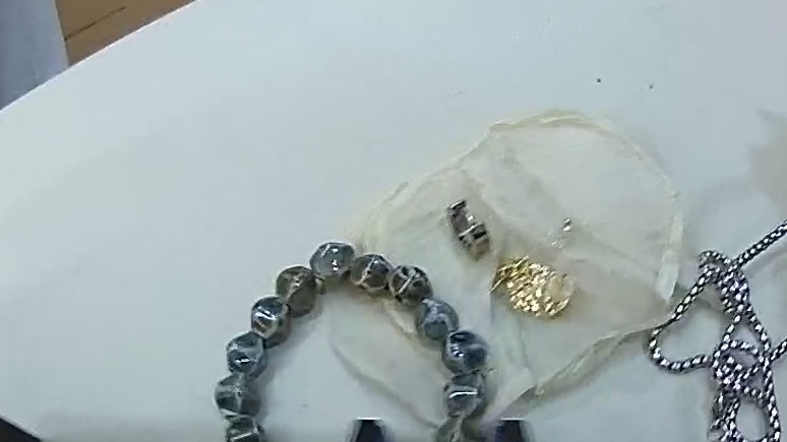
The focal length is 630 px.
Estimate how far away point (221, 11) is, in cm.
19.8
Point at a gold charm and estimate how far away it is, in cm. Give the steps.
Position in the image: (534, 289)
Opposite edges: (494, 276), (570, 301)
Span in the image = √((570 - 494)² + (301 - 276)²) = 80 px
Real span ≈ 1.9 cm
Depth = focal length × real span / span in the image = 630 × 1.9 / 80 = 15.0 cm
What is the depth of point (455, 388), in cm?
13.2
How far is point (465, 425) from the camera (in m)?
0.128
